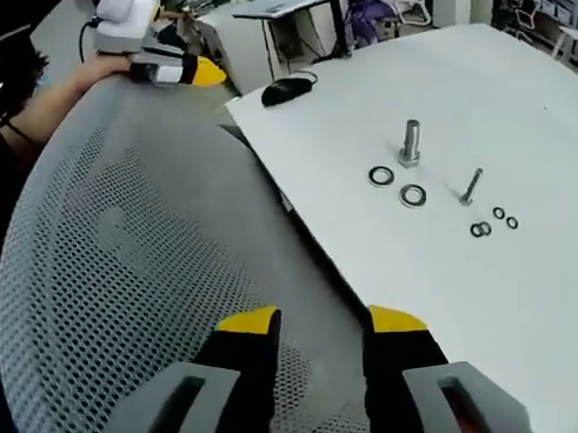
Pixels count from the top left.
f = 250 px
> Find the depth of the stud near column 409, row 142. In millimetres, please. Just the number.
288
> What's the depth to the spot at pixel column 500, row 140 (millimetres)? Just the number.
290
> how far away is the spot at pixel column 436, row 331 from the camera in this shot
In millimetres, please. Just the number.
202
> Which object, the spot at pixel column 470, row 248 or the spot at pixel column 311, row 14, has more distance to the camera?
spot at pixel column 311, row 14
> Need to know if the spot at pixel column 353, row 250 is further from the camera than the spot at pixel column 311, row 154. True or false?
false
> Report the point-to-point distance between the spot at pixel column 436, row 331 and the spot at pixel column 470, row 248. In millimetres, please. Just the number.
105
